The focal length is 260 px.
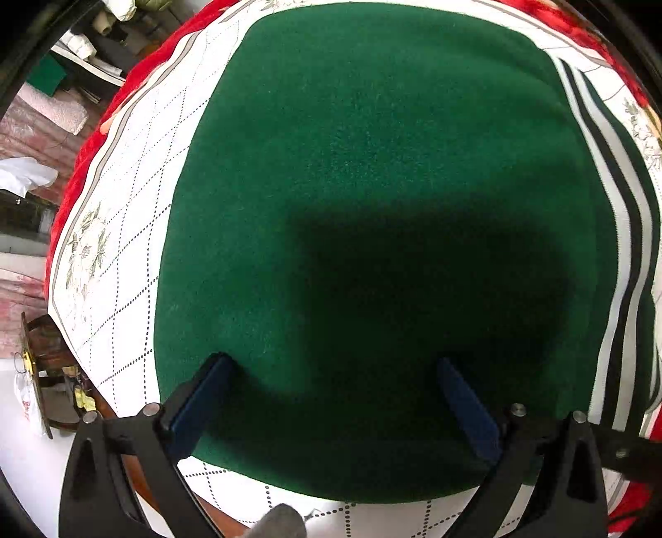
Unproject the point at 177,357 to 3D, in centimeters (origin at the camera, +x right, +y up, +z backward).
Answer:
(-8.6, -4.3, -11.5)

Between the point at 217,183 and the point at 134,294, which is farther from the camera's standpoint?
the point at 134,294

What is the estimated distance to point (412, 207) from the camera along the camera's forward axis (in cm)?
10.0

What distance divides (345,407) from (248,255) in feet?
0.26

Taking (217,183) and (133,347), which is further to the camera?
(133,347)

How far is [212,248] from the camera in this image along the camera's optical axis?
11.5 cm

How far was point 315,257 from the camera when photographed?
10.6 centimetres

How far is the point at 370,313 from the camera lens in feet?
0.33

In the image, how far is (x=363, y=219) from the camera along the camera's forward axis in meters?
0.10

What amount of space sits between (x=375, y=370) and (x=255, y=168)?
4.32 inches

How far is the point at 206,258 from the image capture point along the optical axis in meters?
0.12

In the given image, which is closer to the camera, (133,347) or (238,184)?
(238,184)

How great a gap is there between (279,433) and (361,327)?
0.07 metres

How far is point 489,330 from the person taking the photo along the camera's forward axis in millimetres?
91

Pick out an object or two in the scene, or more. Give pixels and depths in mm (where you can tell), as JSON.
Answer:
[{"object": "dark green jacket", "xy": [372, 186], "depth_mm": 103}, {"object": "red blanket", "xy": [83, 166]}, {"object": "white patterned tablecloth", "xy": [120, 265], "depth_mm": 176}]

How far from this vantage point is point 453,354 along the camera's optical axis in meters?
0.09

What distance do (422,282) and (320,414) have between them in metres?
0.07

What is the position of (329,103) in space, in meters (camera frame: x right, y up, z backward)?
(-0.002, 0.092, -0.109)
